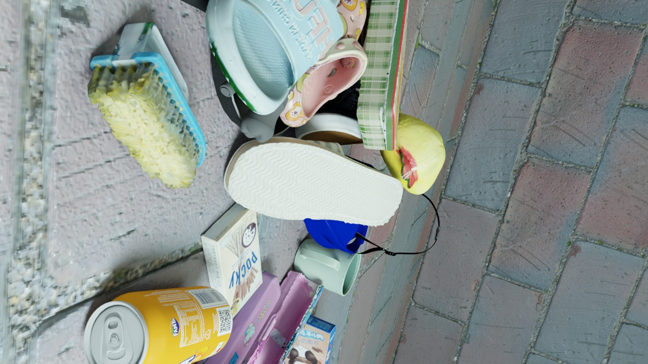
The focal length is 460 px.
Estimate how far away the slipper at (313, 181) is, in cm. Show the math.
Opposite edges: (226, 168), (402, 197)
Physical size parallel to the image plane ≈ 23.8 cm
Size in the image = √((402 − 226)² + (197 − 168)²) = 178 px
Depth = focal length × physical size / size in the image = 460 × 23.8 / 178 = 61.5 cm
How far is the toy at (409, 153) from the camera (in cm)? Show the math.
Opposite edges: (433, 127), (403, 187)
Physical size parallel to the image plane ≈ 10.7 cm
Size in the image = √((433 − 403)² + (187 − 127)²) = 67 px
Depth = focal length × physical size / size in the image = 460 × 10.7 / 67 = 73.5 cm
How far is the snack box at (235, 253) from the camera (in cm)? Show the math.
Opposite edges: (226, 211), (235, 315)
Physical size parallel to the image plane ≈ 13.8 cm
Size in the image = √((235 − 226)² + (315 − 211)²) = 104 px
Depth = focal length × physical size / size in the image = 460 × 13.8 / 104 = 61.0 cm
